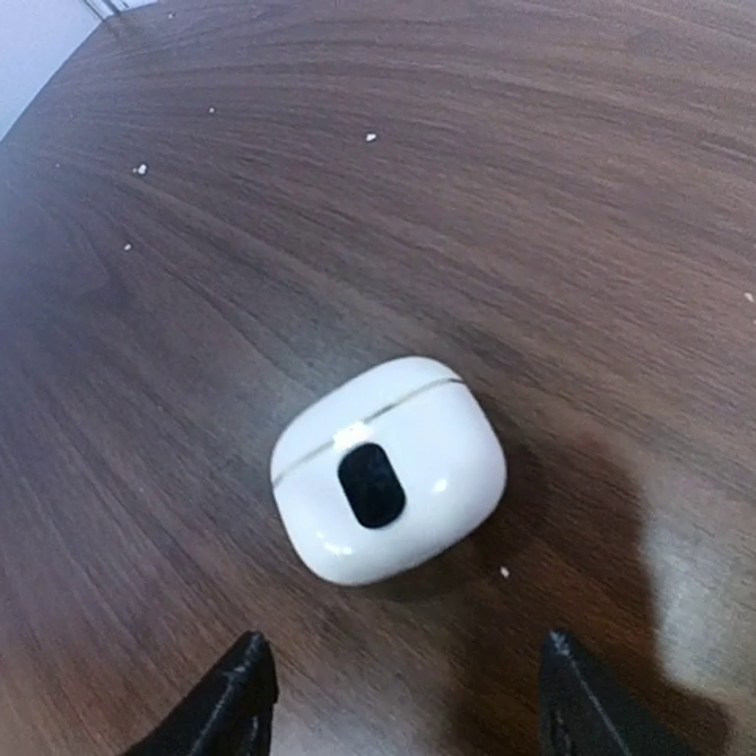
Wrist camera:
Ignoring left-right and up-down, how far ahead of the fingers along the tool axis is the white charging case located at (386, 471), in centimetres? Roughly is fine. Roughly 3 centimetres.
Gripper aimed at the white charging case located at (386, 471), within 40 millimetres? Yep.
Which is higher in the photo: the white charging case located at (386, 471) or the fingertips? The white charging case located at (386, 471).
